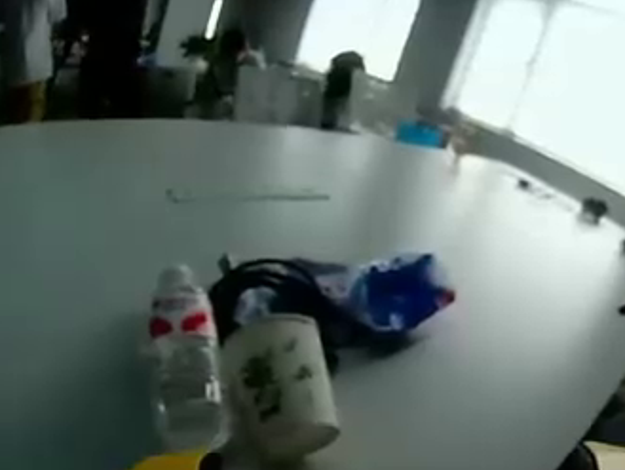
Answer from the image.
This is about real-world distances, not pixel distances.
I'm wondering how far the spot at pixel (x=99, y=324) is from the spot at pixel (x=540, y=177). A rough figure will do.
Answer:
265 centimeters
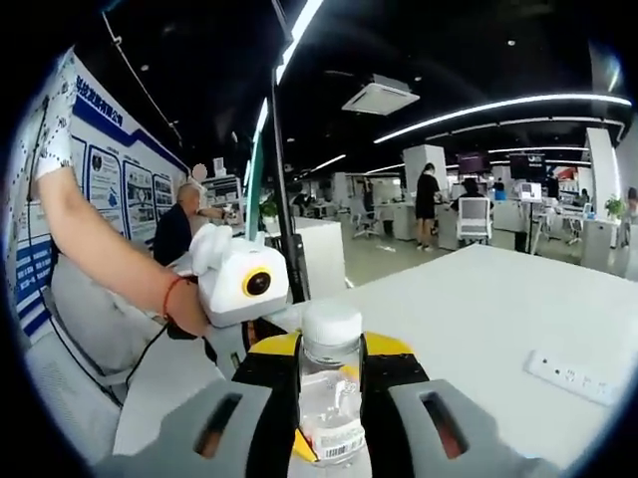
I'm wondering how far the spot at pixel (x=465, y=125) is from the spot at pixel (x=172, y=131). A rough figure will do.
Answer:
663 centimeters
